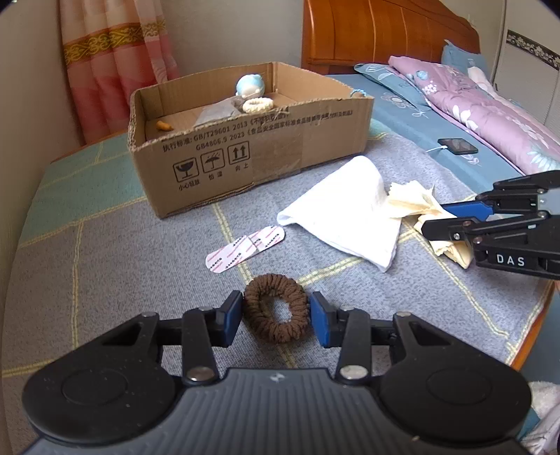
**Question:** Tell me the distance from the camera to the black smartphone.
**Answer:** 60.8 cm

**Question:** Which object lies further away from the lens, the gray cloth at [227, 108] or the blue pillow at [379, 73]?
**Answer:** the blue pillow

